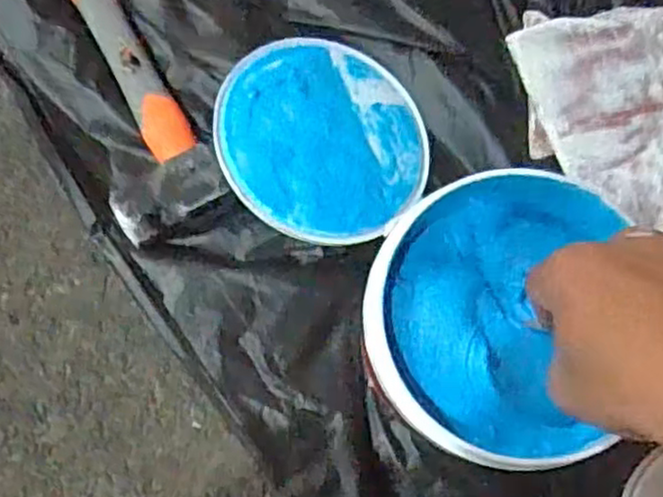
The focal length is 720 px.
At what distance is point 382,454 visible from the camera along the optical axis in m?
0.45

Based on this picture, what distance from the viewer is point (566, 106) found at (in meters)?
0.51

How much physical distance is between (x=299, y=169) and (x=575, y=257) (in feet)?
0.69

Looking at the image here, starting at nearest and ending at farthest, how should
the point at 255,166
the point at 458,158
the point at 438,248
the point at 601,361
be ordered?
the point at 601,361 < the point at 438,248 < the point at 255,166 < the point at 458,158

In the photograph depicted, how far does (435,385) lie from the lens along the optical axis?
35.8 cm

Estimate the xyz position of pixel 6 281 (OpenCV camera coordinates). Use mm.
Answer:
(-212, 22, 459)

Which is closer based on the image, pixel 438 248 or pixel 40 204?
pixel 438 248

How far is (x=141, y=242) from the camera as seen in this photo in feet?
1.46

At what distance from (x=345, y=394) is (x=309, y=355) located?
0.03 meters

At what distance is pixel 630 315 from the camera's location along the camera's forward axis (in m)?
0.26

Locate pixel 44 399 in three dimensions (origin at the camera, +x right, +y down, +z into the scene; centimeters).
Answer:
(-18.1, 9.5, 44.4)

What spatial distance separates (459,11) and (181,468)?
36.2 cm

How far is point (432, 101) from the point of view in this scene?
50.5 cm

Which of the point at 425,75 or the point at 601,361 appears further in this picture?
the point at 425,75

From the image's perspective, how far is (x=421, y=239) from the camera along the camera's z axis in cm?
38.6

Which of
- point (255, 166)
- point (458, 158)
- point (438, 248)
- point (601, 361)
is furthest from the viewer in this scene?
point (458, 158)

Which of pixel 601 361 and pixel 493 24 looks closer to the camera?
pixel 601 361

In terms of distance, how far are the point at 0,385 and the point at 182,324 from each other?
0.12 meters

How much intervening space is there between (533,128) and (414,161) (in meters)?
0.09

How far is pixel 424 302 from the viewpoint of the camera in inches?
14.36

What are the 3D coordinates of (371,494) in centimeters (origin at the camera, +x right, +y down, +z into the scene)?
(2.5, 15.3, 44.2)

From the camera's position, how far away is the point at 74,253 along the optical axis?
46.5 centimetres

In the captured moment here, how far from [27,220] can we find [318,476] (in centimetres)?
25.1
